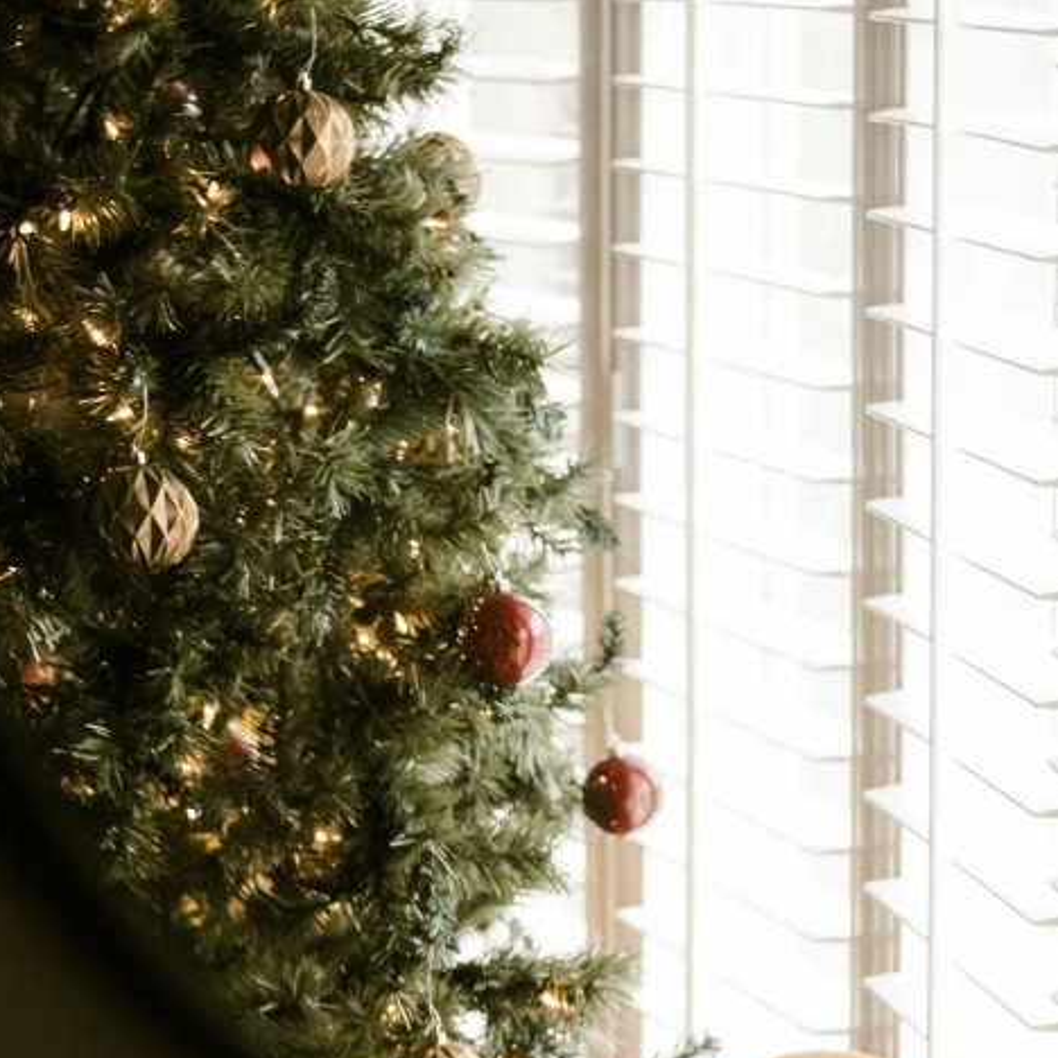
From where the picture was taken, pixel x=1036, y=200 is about 2.28 metres away.
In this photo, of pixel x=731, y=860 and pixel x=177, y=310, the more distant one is pixel x=731, y=860.
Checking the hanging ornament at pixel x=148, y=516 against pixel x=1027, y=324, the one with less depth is the hanging ornament at pixel x=148, y=516.
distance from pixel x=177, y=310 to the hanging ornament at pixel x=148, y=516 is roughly 0.20 metres
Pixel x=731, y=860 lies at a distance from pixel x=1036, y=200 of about 0.76 metres.
